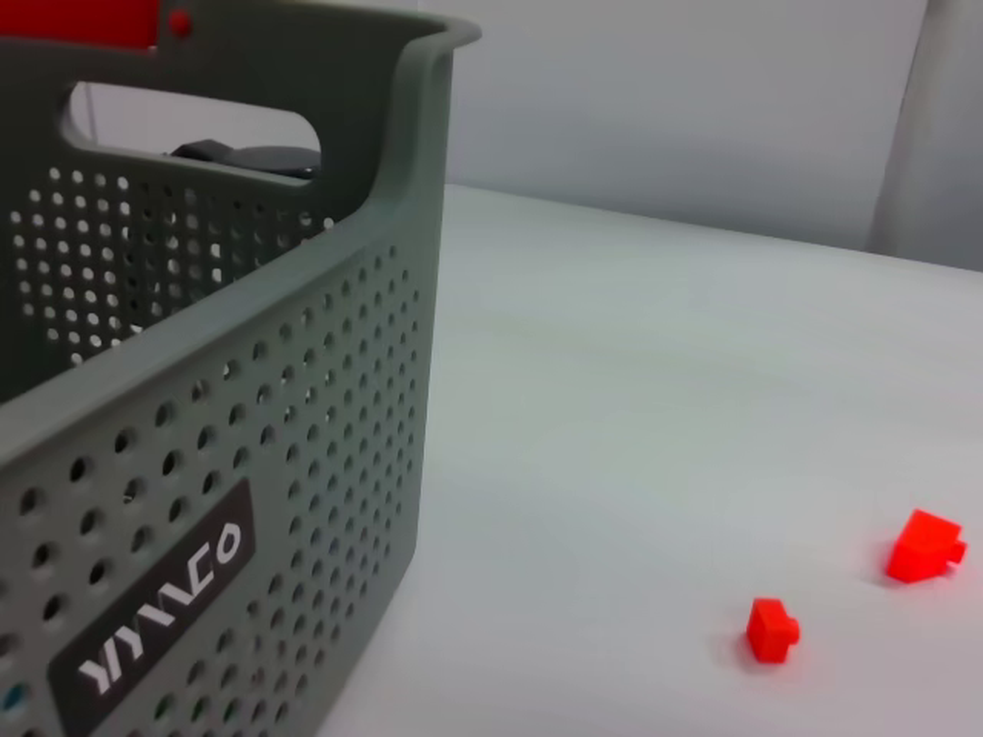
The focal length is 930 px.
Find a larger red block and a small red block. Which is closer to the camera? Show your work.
Larger red block: pixel (925, 548), depth ~ 36.4 cm
Small red block: pixel (773, 630), depth ~ 31.6 cm
Comparison: 31.6 < 36.4
Closer: small red block
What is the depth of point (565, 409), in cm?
47.6
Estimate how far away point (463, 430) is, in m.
0.450
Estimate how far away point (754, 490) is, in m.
0.419
